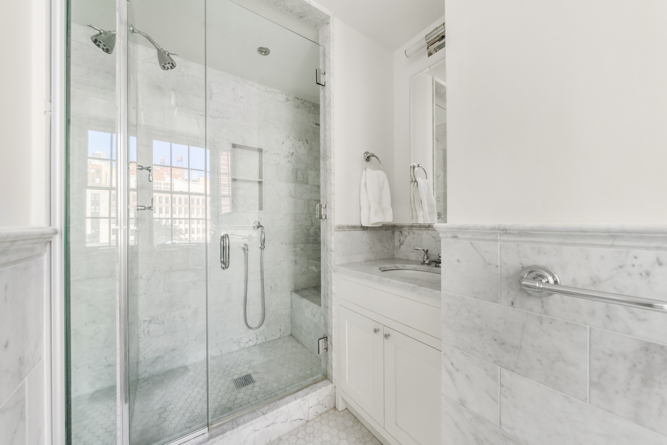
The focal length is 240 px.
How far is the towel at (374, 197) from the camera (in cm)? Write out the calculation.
Endpoints: (375, 170), (376, 226)
Physical size ≈ 36.6 cm
Apparent size = sqrt((376 - 375)^2 + (226 - 170)^2) = 56 px
Depth = focal length * physical size / apparent size = 240 * 36.6 / 56 = 156.9 cm
